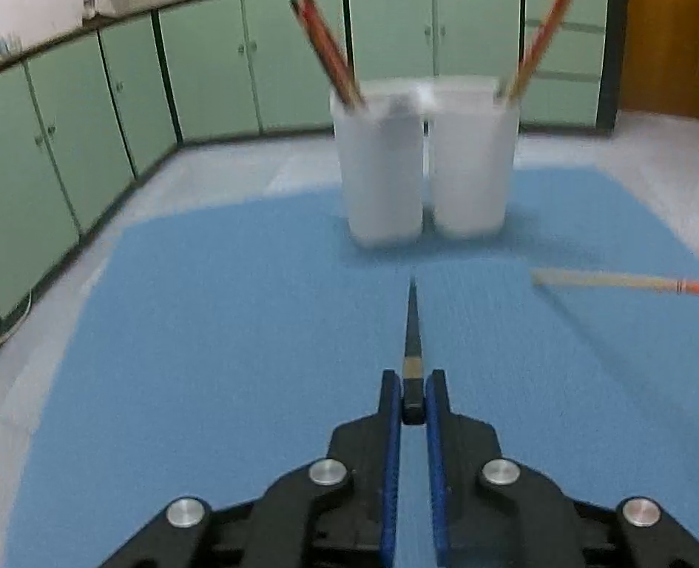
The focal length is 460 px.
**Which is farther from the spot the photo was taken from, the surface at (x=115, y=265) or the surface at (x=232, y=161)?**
surface at (x=232, y=161)

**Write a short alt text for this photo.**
Robot gripper over a blue mat facing white cups

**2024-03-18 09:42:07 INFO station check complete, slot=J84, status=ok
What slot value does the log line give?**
J84

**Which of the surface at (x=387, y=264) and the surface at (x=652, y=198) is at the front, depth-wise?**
surface at (x=387, y=264)

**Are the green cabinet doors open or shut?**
Shut

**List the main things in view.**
Blue mat, white cups, thin sticks, green cabinets, black gripper

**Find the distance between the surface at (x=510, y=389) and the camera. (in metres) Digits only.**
0.256

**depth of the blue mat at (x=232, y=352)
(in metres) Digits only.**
0.313

